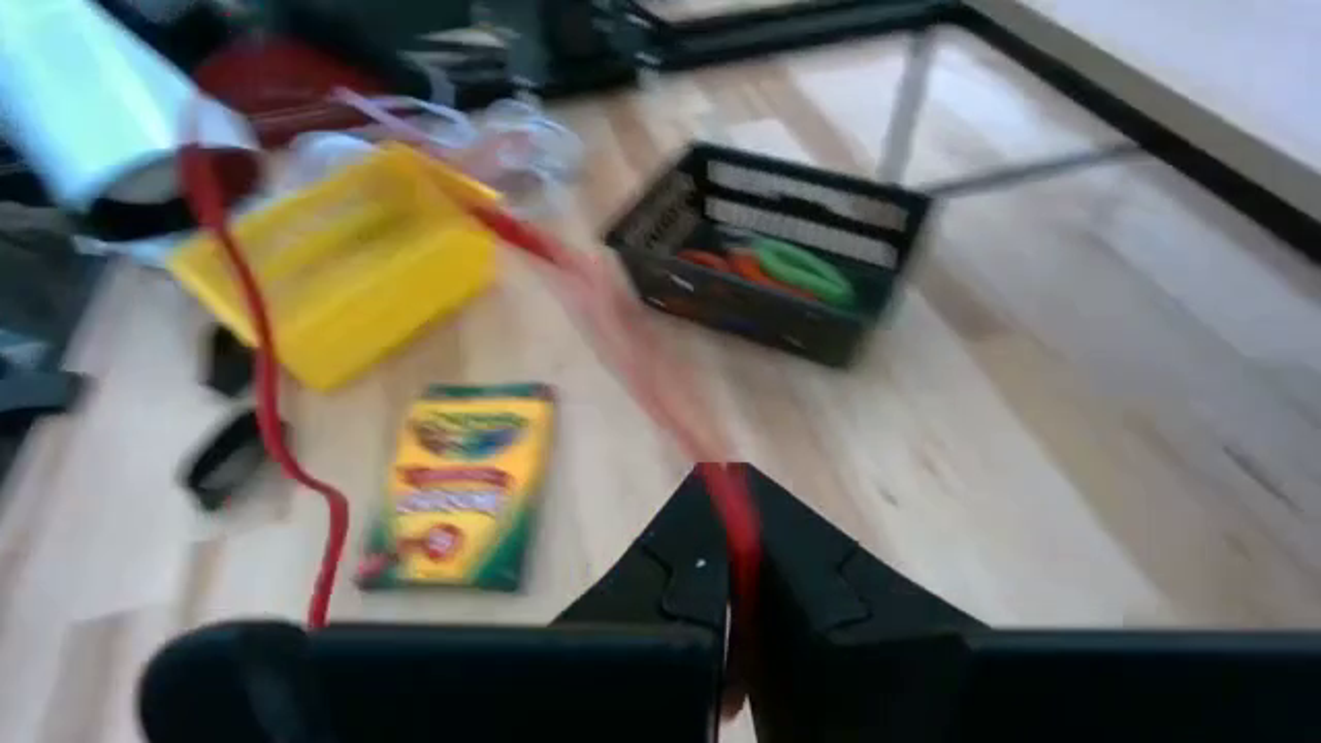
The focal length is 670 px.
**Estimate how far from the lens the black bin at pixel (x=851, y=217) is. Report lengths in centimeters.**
39.6cm

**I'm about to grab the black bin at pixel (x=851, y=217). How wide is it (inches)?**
6.2in

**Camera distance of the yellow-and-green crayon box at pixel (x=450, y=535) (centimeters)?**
29.5cm

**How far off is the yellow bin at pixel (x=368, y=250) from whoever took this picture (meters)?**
0.451m

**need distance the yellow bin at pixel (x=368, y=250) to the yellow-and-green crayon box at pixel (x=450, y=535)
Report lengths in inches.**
9.6in

